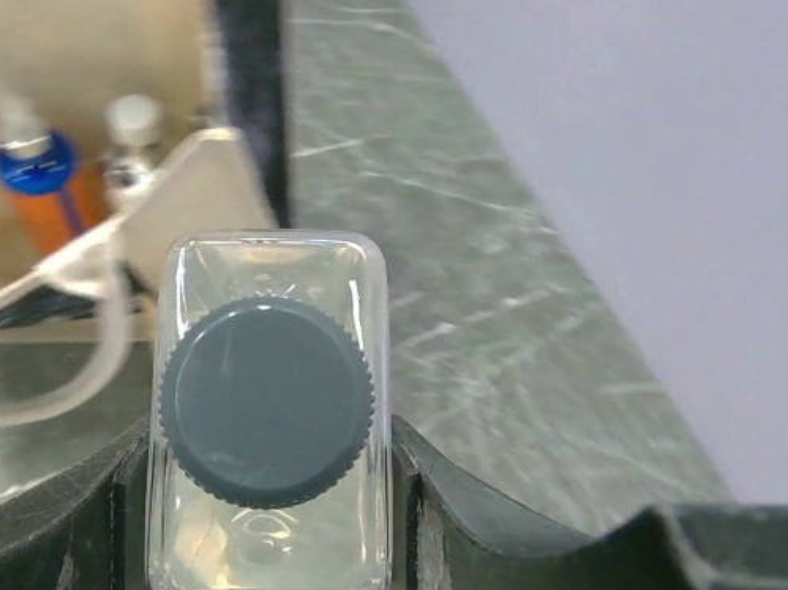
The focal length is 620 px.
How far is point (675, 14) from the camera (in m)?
0.437
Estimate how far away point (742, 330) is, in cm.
47.3
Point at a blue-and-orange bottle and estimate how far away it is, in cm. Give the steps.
Position in the image: (56, 196)
Edge pixels: (5, 185), (73, 148)
Size in pixels = √((73 − 5)² + (185 − 148)²) = 77 px
Actual size ≈ 5.2 cm
Depth = focal length × actual size / size in pixels = 620 × 5.2 / 77 = 41.9 cm
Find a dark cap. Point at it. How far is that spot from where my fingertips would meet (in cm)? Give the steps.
Where the fingertips would meet: at (291, 419), depth ≈ 14.9 cm
Dark cap: at (266, 388), depth ≈ 10.0 cm
Ahead = object depth − fingertip depth = 10.0 − 14.9 = -4.9 cm
Right of the fingertips ≈ -0.3 cm
Down from the fingertips ≈ -1.0 cm
Total distance = √(ahead² + right² + down²) = √((-4.9)² + (-0.3)² + (-1.0)²) = 5.0 cm
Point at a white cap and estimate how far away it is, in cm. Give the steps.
Position in the image: (131, 115)
Edge pixels: (106, 121), (161, 121)
Size in pixels = 161 − 106 = 55 px
Actual size ≈ 3.6 cm
Depth = focal length × actual size / size in pixels = 620 × 3.6 / 55 = 40.6 cm
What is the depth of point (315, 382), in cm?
10.0
